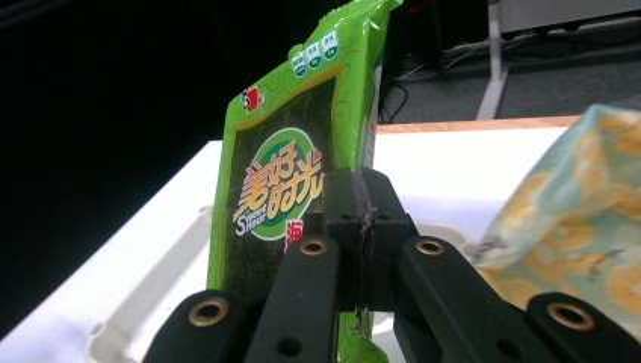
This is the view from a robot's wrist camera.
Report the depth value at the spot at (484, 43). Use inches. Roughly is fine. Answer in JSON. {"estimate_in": 70}
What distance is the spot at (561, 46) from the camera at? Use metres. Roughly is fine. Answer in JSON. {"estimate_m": 1.69}
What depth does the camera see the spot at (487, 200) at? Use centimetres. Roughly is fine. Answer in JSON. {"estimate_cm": 32}
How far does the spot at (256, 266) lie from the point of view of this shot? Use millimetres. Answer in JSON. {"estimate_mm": 134}
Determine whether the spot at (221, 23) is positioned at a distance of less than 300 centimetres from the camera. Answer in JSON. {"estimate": true}
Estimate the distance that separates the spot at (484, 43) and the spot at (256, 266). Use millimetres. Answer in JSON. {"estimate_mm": 2029}
